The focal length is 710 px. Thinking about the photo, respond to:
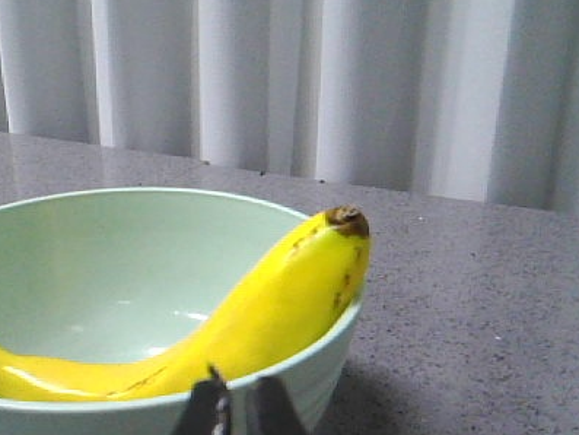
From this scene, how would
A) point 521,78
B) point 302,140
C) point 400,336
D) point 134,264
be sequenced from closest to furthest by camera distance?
point 134,264 → point 400,336 → point 521,78 → point 302,140

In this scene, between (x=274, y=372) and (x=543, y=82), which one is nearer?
(x=274, y=372)

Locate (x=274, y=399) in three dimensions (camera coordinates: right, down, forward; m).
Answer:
(-0.002, 0.026, 0.102)

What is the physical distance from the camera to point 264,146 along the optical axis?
30.46 inches

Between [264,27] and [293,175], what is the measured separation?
0.511ft

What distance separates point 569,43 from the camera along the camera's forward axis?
64.1 centimetres

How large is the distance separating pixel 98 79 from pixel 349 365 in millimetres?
540

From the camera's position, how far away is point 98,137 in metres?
0.848

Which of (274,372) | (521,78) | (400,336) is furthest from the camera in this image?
(521,78)

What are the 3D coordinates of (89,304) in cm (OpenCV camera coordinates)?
(-10.4, 4.5, 36.5)

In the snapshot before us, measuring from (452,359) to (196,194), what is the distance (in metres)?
0.173

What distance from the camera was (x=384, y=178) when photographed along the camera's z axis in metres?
0.731

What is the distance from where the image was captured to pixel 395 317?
0.454 m

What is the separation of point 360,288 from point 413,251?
0.967ft

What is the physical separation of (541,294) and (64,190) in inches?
16.63

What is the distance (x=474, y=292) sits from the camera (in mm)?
493

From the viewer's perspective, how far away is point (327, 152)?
72.4 centimetres

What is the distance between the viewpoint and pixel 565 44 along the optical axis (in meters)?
0.640

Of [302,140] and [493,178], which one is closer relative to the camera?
[493,178]

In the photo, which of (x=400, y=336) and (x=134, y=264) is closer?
(x=134, y=264)

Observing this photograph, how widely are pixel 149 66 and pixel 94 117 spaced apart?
0.109m

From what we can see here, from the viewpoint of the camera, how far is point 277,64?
2.414 ft

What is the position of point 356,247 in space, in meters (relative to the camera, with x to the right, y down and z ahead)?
(0.023, 0.011, 0.254)
